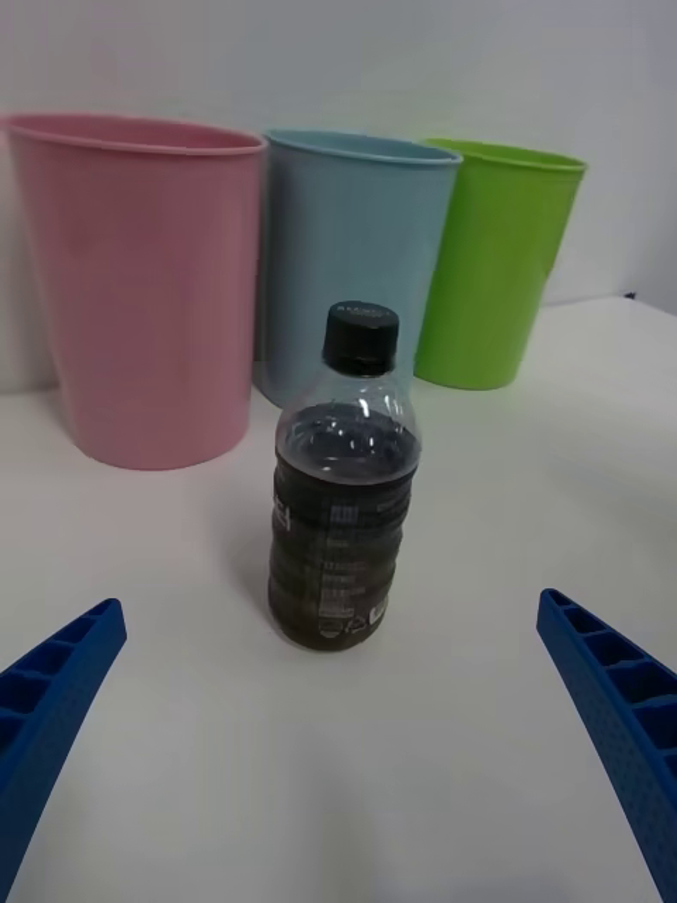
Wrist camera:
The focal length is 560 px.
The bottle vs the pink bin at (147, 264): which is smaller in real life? the bottle
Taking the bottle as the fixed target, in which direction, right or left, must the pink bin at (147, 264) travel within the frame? right
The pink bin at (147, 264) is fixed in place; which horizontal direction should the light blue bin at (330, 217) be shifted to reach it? left
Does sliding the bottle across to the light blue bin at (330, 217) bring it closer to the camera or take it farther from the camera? farther
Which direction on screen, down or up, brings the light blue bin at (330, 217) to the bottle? down
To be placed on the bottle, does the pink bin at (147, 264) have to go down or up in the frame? down
